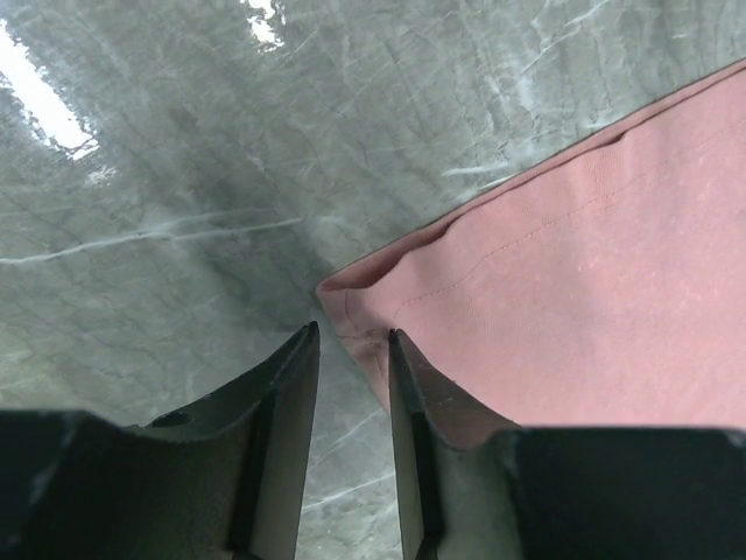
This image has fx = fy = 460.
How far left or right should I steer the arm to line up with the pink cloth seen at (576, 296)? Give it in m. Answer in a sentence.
Taken left-right from the claw, the pink cloth is located 0.094 metres right.
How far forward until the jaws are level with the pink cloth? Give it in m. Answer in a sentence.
The forward offset of the pink cloth from the gripper's fingertips along the gripper's pointing direction is 0.040 metres.
